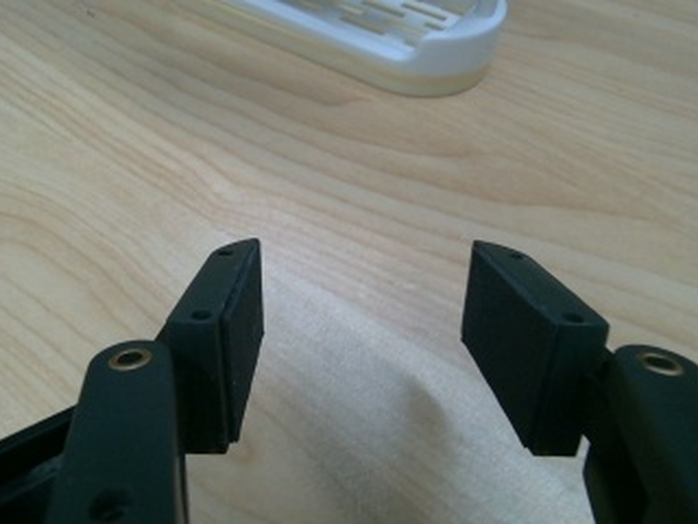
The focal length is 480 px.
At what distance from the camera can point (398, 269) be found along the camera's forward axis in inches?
5.62

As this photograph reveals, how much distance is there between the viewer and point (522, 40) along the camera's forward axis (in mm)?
225

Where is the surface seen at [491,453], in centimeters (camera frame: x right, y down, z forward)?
(3.4, 4.5, 11.4)

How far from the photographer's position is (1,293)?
5.02 inches

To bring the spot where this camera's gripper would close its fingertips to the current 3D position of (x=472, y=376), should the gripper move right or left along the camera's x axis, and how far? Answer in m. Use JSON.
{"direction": "right", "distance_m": 0.029}

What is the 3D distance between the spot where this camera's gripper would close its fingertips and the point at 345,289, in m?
0.025

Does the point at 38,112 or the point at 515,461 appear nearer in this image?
the point at 515,461

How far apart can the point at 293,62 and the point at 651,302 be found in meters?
0.160

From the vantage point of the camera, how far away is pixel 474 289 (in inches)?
3.86

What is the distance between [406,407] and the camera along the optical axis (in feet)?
0.390

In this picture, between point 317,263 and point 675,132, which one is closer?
point 317,263

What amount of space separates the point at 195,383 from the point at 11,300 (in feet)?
0.298

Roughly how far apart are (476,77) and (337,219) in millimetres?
94

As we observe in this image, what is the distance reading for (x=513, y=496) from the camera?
0.109 m

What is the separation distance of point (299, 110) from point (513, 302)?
5.08 inches

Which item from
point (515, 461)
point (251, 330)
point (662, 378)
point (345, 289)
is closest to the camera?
point (662, 378)

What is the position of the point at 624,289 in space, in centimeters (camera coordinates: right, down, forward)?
(8.2, 0.8, 14.5)

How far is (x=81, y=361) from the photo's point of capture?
0.118 metres

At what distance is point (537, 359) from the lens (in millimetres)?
76

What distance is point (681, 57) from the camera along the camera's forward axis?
0.224 m

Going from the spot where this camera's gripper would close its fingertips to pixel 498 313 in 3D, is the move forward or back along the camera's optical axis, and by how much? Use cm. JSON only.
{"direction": "back", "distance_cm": 2.4}

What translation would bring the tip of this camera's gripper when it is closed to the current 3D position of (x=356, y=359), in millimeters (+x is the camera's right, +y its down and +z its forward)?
(-1, 19, 12)

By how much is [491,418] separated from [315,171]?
96 mm

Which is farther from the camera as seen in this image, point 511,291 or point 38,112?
point 38,112

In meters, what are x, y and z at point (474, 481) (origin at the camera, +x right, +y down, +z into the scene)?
(0.029, 0.050, 0.110)

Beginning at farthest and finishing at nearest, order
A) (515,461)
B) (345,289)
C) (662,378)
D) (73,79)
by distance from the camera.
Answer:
(73,79) > (345,289) > (515,461) > (662,378)
